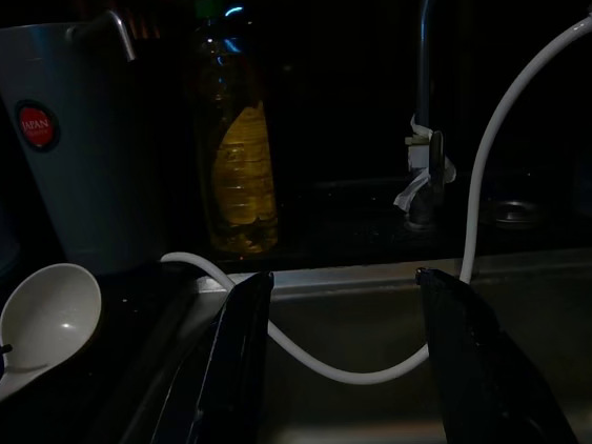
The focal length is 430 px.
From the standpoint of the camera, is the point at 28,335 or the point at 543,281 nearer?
the point at 28,335

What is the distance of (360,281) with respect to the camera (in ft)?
1.399

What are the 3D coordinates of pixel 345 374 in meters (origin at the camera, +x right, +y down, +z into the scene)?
(0.048, 0.146, 0.407)

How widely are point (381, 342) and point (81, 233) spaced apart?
1.046ft

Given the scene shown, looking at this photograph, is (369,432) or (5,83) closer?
(5,83)

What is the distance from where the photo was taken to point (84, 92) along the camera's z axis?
37.8cm

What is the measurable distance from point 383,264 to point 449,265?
0.218ft

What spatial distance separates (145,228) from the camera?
0.439 m

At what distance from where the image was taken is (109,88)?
389 millimetres

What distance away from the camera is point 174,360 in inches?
14.09

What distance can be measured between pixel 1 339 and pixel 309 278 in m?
0.257

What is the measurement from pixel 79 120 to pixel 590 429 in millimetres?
575

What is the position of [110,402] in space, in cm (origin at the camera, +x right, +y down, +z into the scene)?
(-12.3, 12.0, 28.6)

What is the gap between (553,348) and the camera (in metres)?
0.418

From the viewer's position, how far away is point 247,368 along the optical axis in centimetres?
7.4

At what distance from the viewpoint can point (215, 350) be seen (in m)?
0.076

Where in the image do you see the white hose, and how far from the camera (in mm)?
(322, 368), 406 mm
